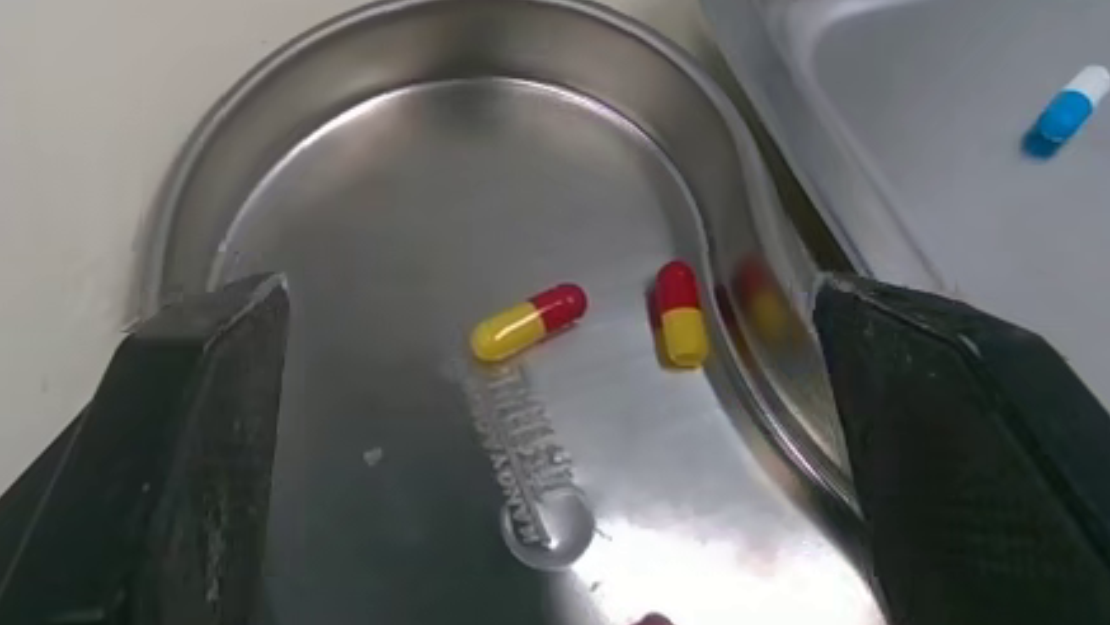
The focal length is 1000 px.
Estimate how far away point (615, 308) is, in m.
0.20
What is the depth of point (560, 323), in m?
0.19
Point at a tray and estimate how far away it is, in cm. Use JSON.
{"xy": [453, 153], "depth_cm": 21.4}
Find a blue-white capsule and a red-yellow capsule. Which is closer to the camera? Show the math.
Blue-white capsule: at (1073, 102), depth ≈ 21.2 cm
Red-yellow capsule: at (555, 311), depth ≈ 18.7 cm
Comparison: 18.7 < 21.2
Answer: red-yellow capsule
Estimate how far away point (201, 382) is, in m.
0.07
